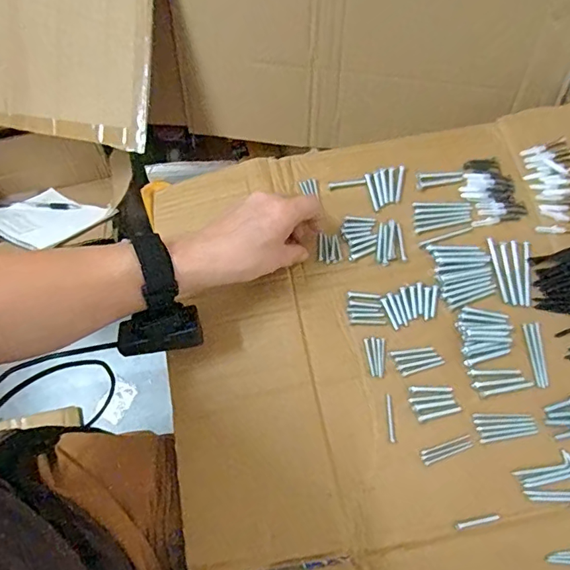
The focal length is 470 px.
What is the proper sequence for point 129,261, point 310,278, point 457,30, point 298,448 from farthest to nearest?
1. point 457,30
2. point 310,278
3. point 298,448
4. point 129,261

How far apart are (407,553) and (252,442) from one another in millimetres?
158

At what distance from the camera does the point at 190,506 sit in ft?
1.375

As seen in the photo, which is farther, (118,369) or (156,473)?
(118,369)

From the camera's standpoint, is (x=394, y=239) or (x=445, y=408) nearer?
(x=445, y=408)

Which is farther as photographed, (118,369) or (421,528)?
(118,369)

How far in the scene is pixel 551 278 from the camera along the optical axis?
46.5 cm

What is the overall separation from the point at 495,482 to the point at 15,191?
0.865 meters

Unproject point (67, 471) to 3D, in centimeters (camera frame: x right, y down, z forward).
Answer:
(-19.2, 16.5, 41.7)

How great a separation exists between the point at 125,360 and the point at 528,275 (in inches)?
28.69

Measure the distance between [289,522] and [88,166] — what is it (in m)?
0.720

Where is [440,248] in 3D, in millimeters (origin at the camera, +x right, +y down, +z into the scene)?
(157, -37, 477)

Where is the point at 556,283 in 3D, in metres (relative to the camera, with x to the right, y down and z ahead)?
(0.265, -0.002, 0.462)

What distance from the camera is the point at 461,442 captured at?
1.368ft

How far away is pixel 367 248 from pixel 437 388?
0.492 feet

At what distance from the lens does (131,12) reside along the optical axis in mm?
624

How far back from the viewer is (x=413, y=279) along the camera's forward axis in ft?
1.531

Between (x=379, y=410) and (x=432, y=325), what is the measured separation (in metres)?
0.097

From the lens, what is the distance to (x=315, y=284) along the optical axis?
46.9 centimetres

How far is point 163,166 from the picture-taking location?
533 millimetres

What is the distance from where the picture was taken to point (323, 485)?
41.0 cm

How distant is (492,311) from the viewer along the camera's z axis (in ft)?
1.489

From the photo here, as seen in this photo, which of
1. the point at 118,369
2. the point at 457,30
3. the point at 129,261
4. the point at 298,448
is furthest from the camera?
the point at 118,369
